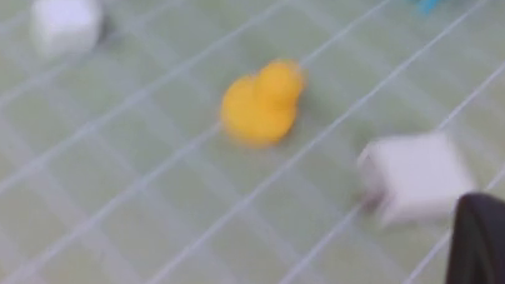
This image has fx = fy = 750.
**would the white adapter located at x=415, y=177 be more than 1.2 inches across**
Yes.

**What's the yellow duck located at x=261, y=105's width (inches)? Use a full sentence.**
The real-world width of the yellow duck located at x=261, y=105 is close to 1.9 inches.

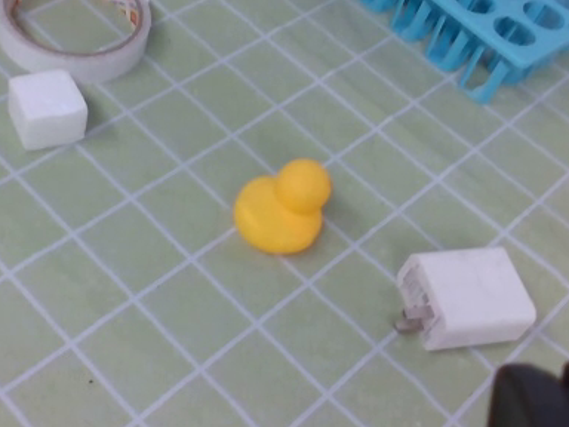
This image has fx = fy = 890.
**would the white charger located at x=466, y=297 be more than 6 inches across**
No.

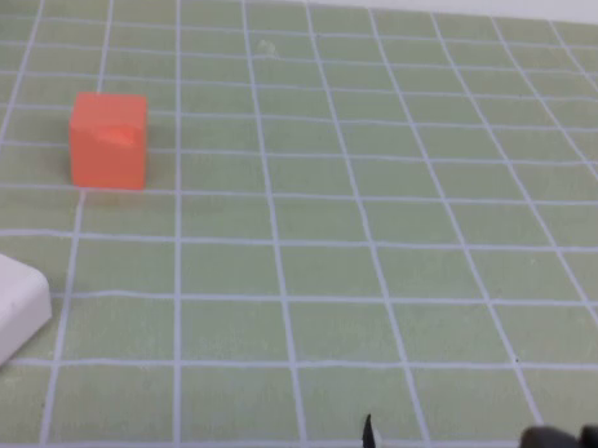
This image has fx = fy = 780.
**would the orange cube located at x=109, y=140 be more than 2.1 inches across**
No.

